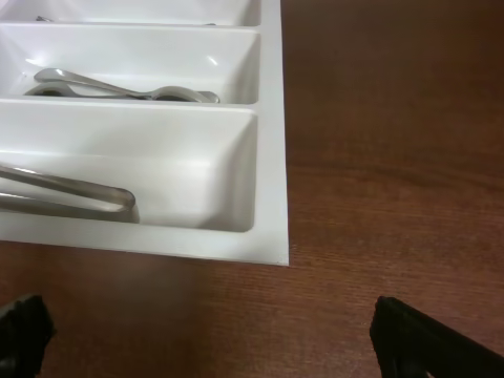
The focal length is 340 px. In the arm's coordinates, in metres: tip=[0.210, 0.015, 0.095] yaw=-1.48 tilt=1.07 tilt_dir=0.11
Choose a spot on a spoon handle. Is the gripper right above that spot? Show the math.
Spoon handle: pixel (47, 75)
Going straight down, the gripper lands at: (211, 374)
Offset right in the image ≈ -0.158 m
Offset up in the image ≈ 0.249 m
Image right, in the arm's axes = (cos(yaw), sin(yaw)) = (cos(-1.48), sin(-1.48)) = (0.091, -0.996)
Image up, in the arm's axes = (-sin(yaw), cos(yaw)) = (0.996, 0.091)
Move = offset right * image right + offset up * image up = -0.158 * (0.091, -0.996) + 0.249 * (0.996, 0.091) = (0.234, 0.180) m
New position = tip + move = (0.210, 0.015) + (0.234, 0.180) = (0.444, 0.195) m
Distance to move = sqrt(0.234^2 + 0.180^2) = 0.295 m
Lined up (within 0.02 m)? 0.295 >= 0.02, so no
